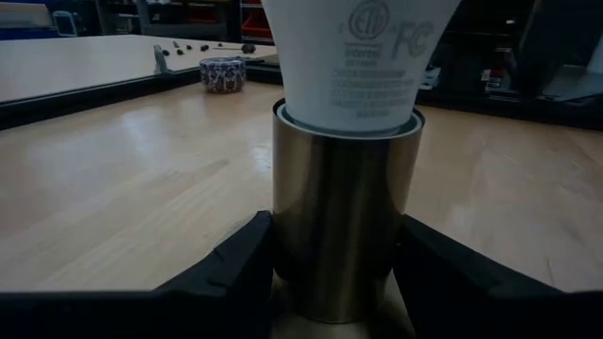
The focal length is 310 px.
How far does the camera sit from the spot at (335,77)?
about 7 centimetres
Give me the depth of the brass socket tube seen at (344,217).
about 8 centimetres
If I drew a straight line from the brass socket tube seen at (344,217) to the spot at (507,52), how long would it be?
about 39 centimetres
How far away from the viewer does the spot at (541,153) sit?
about 26 centimetres
Tell me if the spot at (546,211) is farther away than the spot at (507,52). True or false?
false
